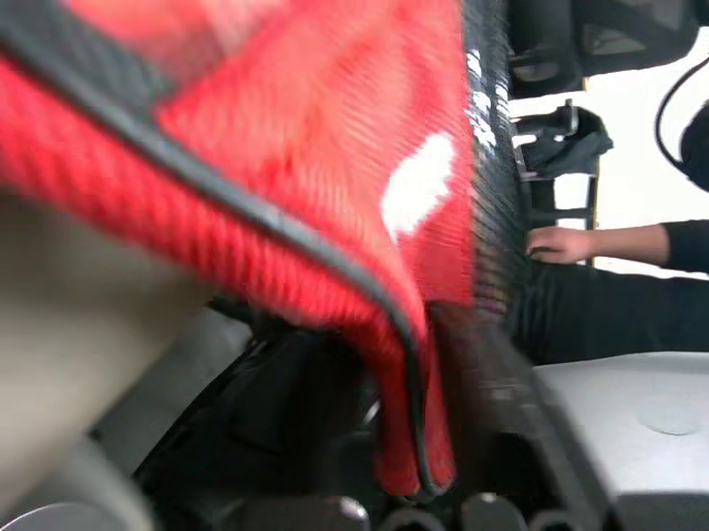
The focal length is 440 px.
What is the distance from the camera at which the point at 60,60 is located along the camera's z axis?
0.053m

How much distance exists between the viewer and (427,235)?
11.0 centimetres

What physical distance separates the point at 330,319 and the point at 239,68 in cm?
4.3

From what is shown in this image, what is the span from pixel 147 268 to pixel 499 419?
0.218 ft

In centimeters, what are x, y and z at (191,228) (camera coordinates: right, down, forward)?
(-2.3, -0.6, 6.0)

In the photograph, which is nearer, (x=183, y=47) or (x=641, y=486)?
(x=183, y=47)

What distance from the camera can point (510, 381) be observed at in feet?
0.225

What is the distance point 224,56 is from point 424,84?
0.167 feet

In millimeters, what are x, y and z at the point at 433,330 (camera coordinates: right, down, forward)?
(15, 11, 81)

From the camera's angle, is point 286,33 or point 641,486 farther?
point 641,486

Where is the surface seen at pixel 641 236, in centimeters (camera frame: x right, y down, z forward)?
(62.6, -7.1, 94.4)

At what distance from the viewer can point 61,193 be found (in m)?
0.054

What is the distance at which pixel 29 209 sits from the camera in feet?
0.230

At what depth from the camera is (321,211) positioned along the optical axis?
0.069 meters

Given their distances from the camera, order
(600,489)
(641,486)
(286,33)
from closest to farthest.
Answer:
(600,489) → (286,33) → (641,486)

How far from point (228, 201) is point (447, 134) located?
0.067 metres

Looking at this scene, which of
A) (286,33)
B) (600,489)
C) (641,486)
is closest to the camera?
(600,489)

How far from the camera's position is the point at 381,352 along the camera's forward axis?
2.96 inches

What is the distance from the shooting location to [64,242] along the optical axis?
7.5 cm

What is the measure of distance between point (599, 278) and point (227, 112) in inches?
41.13

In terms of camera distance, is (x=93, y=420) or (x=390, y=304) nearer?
(x=390, y=304)

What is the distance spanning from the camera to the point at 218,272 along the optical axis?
0.217ft

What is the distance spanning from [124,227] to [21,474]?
0.071m
